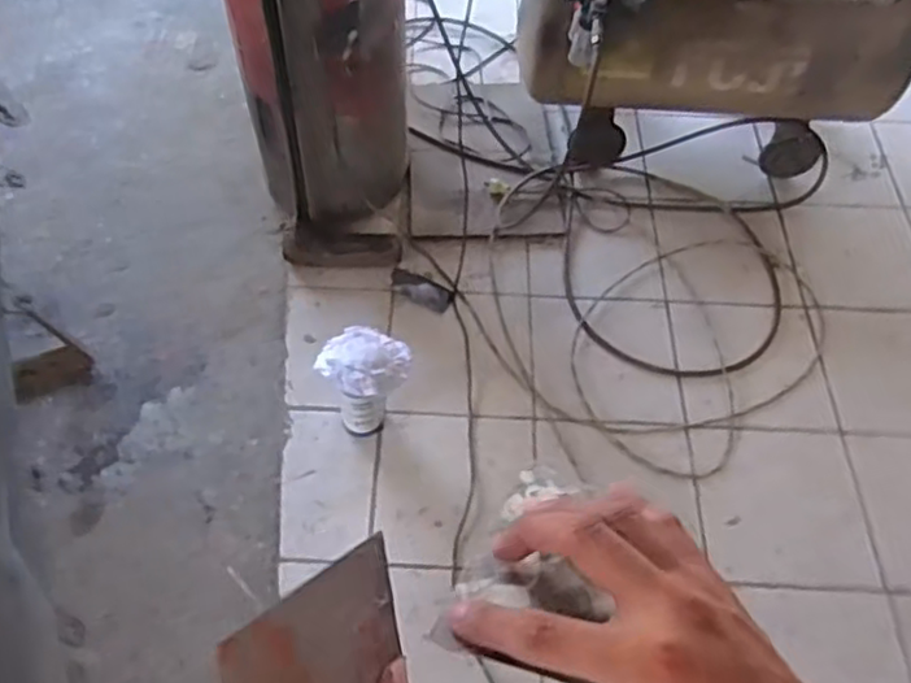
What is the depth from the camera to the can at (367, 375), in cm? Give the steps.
Edge pixels: (395, 339), (348, 432)
Actual size across the view ≈ 19.8 cm
Apparent size = √((395 − 348)² + (432 − 339)²) = 104 px
Focal length ≈ 820 px
Depth = focal length × actual size / apparent size = 820 × 19.8 / 104 = 156.1 cm
